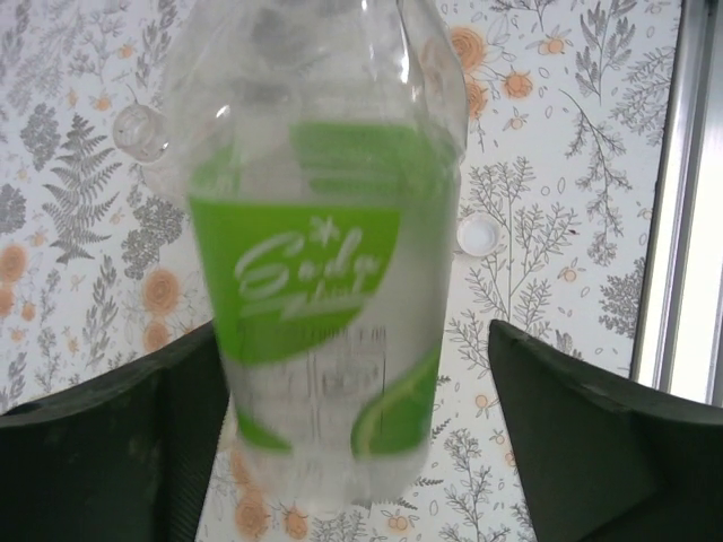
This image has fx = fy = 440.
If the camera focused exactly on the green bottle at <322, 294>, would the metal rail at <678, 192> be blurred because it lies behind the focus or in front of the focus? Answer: behind the focus
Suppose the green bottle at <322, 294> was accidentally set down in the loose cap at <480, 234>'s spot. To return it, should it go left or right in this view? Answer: left
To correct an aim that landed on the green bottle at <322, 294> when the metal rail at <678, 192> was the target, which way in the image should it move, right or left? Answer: right
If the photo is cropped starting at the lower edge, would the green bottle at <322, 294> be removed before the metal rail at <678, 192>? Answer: yes
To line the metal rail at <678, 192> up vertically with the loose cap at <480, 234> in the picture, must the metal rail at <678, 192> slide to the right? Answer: no
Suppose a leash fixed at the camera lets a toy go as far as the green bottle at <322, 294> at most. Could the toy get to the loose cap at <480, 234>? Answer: no
